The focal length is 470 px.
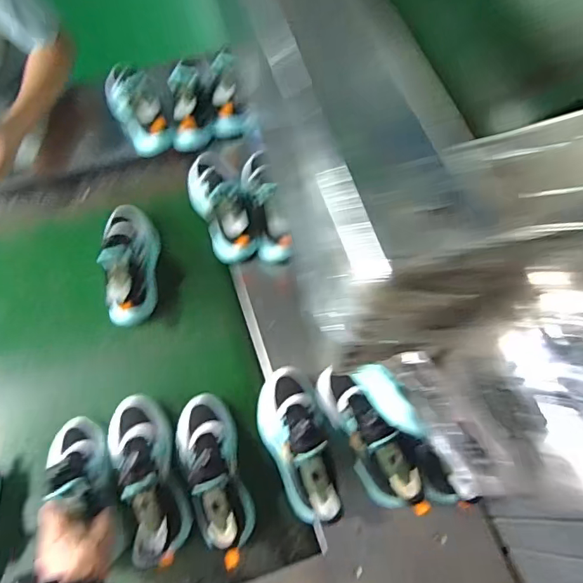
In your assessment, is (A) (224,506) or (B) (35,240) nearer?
(A) (224,506)

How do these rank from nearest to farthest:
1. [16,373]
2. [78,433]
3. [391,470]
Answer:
[391,470] < [78,433] < [16,373]

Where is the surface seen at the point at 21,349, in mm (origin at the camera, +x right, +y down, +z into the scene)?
(-471, 101, 817)

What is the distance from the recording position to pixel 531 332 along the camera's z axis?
0.171m

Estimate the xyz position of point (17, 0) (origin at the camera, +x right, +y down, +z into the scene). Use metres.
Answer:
(-0.486, -0.516, 0.833)

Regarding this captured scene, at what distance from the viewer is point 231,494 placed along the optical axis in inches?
24.90

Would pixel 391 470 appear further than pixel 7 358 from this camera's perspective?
No

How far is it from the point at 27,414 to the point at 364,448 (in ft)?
1.808

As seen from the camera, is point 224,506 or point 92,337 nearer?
point 224,506

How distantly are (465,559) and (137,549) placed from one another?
17.85 inches

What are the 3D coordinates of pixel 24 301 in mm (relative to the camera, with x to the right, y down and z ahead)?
(-485, 19, 850)

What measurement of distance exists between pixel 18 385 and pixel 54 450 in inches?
6.21

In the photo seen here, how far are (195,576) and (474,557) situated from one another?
1.329ft

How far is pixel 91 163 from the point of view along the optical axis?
37.37 inches

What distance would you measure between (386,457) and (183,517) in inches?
12.11

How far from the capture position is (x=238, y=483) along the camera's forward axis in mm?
686

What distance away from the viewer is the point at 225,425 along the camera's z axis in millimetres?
709

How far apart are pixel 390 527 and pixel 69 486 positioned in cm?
44.1

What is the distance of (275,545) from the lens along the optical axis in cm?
68.9

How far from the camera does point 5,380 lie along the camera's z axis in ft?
2.607

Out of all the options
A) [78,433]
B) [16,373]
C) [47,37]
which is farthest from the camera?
[47,37]

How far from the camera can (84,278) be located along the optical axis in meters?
0.865

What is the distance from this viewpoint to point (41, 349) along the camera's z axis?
82.2 centimetres
